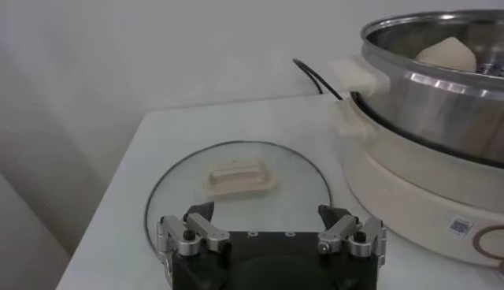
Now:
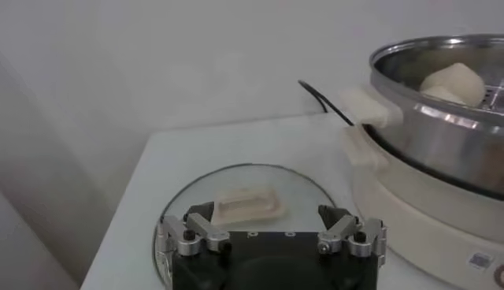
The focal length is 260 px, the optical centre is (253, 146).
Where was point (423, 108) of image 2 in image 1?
[413, 76]
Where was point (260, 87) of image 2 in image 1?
[254, 65]
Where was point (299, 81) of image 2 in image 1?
[293, 59]
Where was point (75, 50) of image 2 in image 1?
[64, 23]
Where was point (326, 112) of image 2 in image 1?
[321, 93]
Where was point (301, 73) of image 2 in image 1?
[294, 52]
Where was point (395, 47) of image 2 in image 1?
[388, 22]
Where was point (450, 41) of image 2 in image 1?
[443, 17]
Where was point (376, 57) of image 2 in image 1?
[368, 30]
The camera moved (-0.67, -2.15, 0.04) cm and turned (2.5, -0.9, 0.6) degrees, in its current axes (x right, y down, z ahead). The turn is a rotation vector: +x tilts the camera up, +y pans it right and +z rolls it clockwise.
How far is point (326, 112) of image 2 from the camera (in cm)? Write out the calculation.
Match in image 1: (321, 93)
Lens distortion: small
With the camera's turn undone = (321, 93) rotated by (-2.5, 0.9, -0.6) degrees = (324, 104)
Disparity in y = 104 - 112 = -8 px, too small to triangulate
Depth ≈ 65.2 cm
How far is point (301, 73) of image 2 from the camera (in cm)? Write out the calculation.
Match in image 1: (294, 52)
Lens distortion: small
With the camera's turn undone = (294, 52) rotated by (-2.5, 0.9, -0.6) degrees = (297, 64)
Disparity in y = 64 - 73 = -9 px, too small to triangulate
Depth ≈ 59.0 cm
